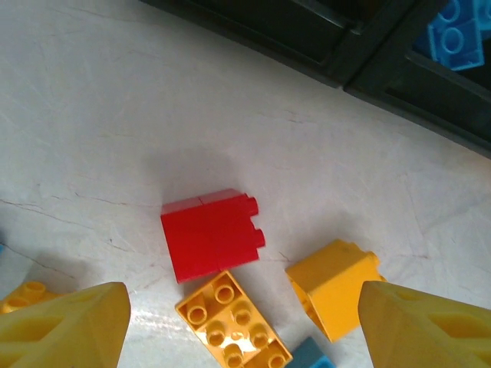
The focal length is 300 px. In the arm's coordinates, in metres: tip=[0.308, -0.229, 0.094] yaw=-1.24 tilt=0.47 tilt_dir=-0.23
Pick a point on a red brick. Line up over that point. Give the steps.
Red brick: at (211, 234)
Going straight down, the gripper lands at: (217, 259)
Offset right in the image: about -0.002 m
Offset up in the image: about 0.011 m
Image right, in the arm's axes = (cos(yaw), sin(yaw)) = (cos(-1.24), sin(-1.24)) = (0.325, -0.946)
Image up, in the arm's axes = (-sin(yaw), cos(yaw)) = (0.946, 0.325)
Move = offset right * image right + offset up * image up = -0.002 * (0.325, -0.946) + 0.011 * (0.946, 0.325) = (0.010, 0.005) m
Target = tip + move = (0.308, -0.229) + (0.010, 0.005) = (0.318, -0.224) m
Length of the move = sqrt(0.010^2 + 0.005^2) = 0.011 m
Lined up to begin with (within 0.02 m)? 0.011 < 0.02, so yes
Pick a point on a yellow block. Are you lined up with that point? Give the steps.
Yellow block: at (335, 287)
Going straight down, the gripper lands at: (217, 259)
Offset right in the image: about 0.058 m
Offset up in the image: about -0.018 m
Image right, in the arm's axes = (cos(yaw), sin(yaw)) = (cos(-1.24), sin(-1.24)) = (0.325, -0.946)
Image up, in the arm's axes = (-sin(yaw), cos(yaw)) = (0.946, 0.325)
Move = offset right * image right + offset up * image up = 0.058 * (0.325, -0.946) + (-0.018) * (0.946, 0.325) = (0.002, -0.061) m
Target = tip + move = (0.308, -0.229) + (0.002, -0.061) = (0.310, -0.290) m
Length of the move = sqrt(0.002^2 + (-0.061)^2) = 0.061 m
Lined up (within 0.02 m)? 0.061 >= 0.02, so no
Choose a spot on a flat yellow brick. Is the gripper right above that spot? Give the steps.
Flat yellow brick: at (232, 322)
Going straight down, the gripper lands at: (217, 259)
Offset right in the image: about 0.010 m
Offset up in the image: about -0.036 m
Image right, in the arm's axes = (cos(yaw), sin(yaw)) = (cos(-1.24), sin(-1.24)) = (0.325, -0.946)
Image up, in the arm's axes = (-sin(yaw), cos(yaw)) = (0.946, 0.325)
Move = offset right * image right + offset up * image up = 0.010 * (0.325, -0.946) + (-0.036) * (0.946, 0.325) = (-0.031, -0.021) m
Target = tip + move = (0.308, -0.229) + (-0.031, -0.021) = (0.277, -0.250) m
Length of the move = sqrt((-0.031)^2 + (-0.021)^2) = 0.037 m
Lined up (within 0.02 m)? 0.037 >= 0.02, so no
